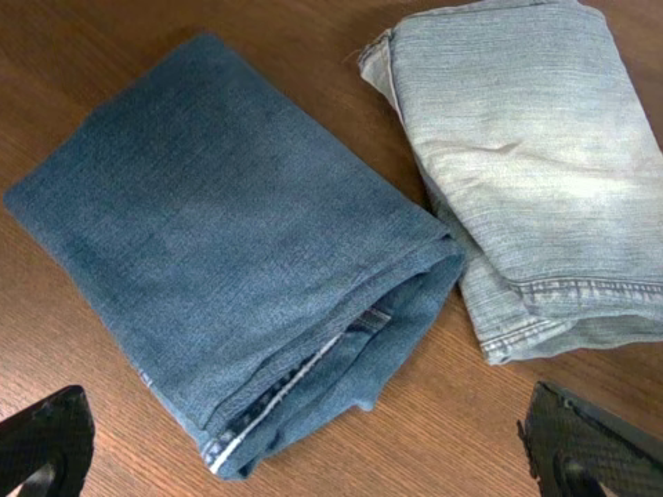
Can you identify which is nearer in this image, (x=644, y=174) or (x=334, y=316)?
(x=334, y=316)

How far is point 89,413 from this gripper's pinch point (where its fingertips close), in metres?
0.047

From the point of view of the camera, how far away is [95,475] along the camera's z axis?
0.850 ft

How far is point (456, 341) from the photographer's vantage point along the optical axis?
0.966ft

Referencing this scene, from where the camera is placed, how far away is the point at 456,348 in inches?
11.54

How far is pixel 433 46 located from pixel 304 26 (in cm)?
13.0

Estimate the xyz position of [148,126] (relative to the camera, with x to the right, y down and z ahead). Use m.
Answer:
(-0.113, -0.075, 0.271)

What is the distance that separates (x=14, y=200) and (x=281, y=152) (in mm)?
161

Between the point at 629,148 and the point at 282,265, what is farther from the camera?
the point at 629,148

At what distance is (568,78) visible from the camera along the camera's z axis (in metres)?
0.309

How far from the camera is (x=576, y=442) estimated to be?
0.080m

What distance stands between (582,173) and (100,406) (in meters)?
0.342

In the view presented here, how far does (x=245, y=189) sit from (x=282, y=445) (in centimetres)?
14.9

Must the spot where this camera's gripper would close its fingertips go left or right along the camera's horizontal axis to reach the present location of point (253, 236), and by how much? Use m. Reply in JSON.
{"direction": "left", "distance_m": 0.039}

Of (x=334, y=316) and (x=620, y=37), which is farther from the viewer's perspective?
(x=620, y=37)

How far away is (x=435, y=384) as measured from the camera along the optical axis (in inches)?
11.22

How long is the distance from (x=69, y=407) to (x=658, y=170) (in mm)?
366

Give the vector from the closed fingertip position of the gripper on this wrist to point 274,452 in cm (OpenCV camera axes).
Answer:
(-2.8, 8.3, 16.1)

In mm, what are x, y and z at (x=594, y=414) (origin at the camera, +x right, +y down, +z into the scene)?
(45, 29, 78)

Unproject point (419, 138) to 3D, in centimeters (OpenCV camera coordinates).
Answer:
(5.6, -7.1, 29.1)

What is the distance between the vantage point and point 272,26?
378 mm

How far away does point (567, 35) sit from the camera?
1.036ft

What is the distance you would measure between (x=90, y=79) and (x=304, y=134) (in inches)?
8.15

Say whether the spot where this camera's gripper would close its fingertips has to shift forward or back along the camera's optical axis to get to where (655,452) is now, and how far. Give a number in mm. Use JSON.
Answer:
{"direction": "back", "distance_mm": 29}

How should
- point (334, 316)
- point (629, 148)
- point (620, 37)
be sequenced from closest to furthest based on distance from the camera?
point (334, 316)
point (629, 148)
point (620, 37)

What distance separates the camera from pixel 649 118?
0.360 metres

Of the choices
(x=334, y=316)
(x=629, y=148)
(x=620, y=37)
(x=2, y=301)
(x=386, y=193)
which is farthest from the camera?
(x=620, y=37)
